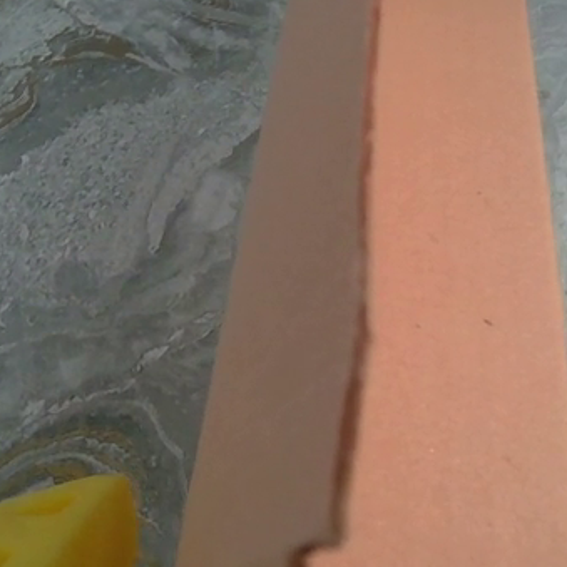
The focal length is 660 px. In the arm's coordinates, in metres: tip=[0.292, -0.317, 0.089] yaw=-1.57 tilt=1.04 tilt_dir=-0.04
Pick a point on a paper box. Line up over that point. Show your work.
Paper box: pixel (385, 509)
Where the gripper would land: (326, 513)
Offset right in the picture: about 0.004 m
Offset up in the picture: about -0.007 m
Picture right, in the arm's axes = (cos(yaw), sin(yaw)) = (cos(-1.57), sin(-1.57)) = (0.001, -1.000)
Picture up, in the arm's axes = (-sin(yaw), cos(yaw)) = (1.000, 0.001)
Move = offset right * picture right + offset up * picture up = 0.004 * (0.001, -1.000) + (-0.007) * (1.000, 0.001) = (-0.007, -0.004) m
Target = tip + move = (0.292, -0.317) + (-0.007, -0.004) = (0.285, -0.321) m
Distance to move = sqrt((-0.007)^2 + (-0.004)^2) = 0.008 m
Lined up to begin with (within 0.02 m)? 0.008 < 0.02, so yes
